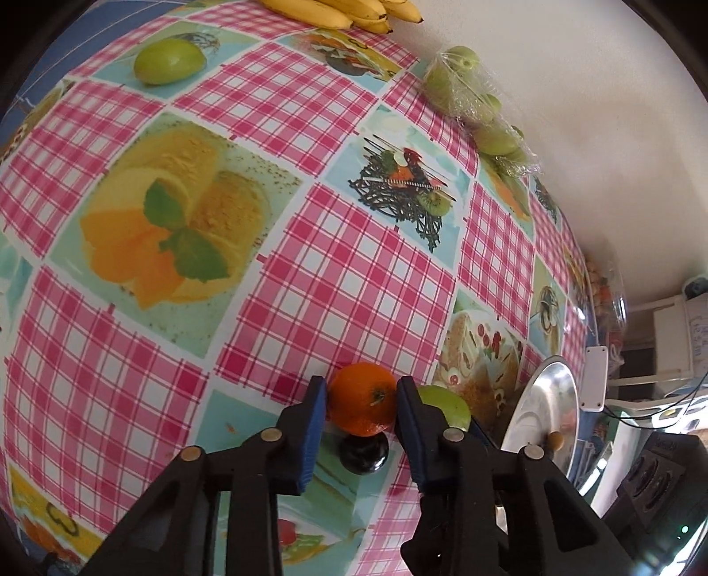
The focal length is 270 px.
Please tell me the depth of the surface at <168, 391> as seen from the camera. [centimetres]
9.7 centimetres.
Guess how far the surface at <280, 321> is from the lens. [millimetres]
129 millimetres.
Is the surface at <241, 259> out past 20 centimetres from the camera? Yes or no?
No.
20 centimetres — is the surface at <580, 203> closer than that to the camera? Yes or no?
No.
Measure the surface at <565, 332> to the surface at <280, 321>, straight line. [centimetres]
37.6 centimetres.
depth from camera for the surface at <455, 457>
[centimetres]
6.9 centimetres.
